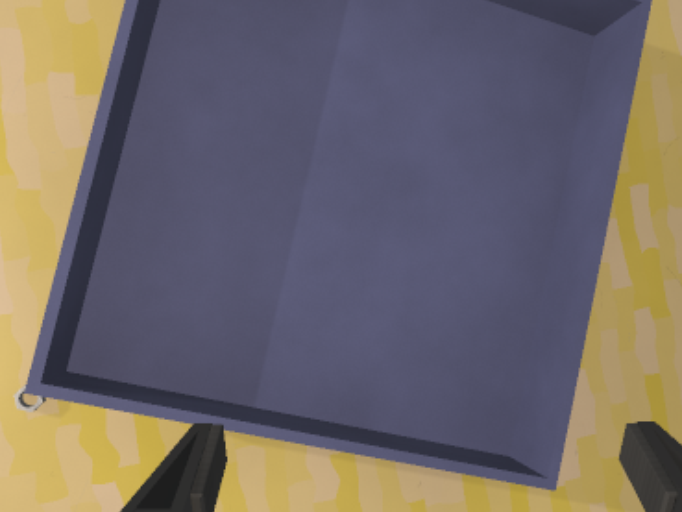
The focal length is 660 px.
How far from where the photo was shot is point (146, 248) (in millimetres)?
275

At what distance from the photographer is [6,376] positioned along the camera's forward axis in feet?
0.873

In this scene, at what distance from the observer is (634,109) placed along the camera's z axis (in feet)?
1.049

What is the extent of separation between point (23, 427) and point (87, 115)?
12.8 cm

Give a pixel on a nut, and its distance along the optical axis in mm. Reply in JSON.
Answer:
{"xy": [26, 407], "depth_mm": 262}

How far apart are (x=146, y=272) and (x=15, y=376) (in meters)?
0.065

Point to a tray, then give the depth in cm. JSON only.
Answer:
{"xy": [348, 193], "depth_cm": 29.1}

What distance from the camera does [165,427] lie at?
0.902 ft

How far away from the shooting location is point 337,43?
0.294m

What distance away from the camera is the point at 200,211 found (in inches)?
11.01

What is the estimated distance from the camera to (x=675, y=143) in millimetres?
323

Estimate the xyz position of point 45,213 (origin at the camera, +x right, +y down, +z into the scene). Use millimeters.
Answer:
(-119, -17, 272)

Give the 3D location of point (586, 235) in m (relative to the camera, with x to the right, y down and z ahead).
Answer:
(0.104, -0.009, 0.276)

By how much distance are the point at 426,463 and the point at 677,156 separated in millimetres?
198

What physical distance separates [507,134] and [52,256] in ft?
0.668

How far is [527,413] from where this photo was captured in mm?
289
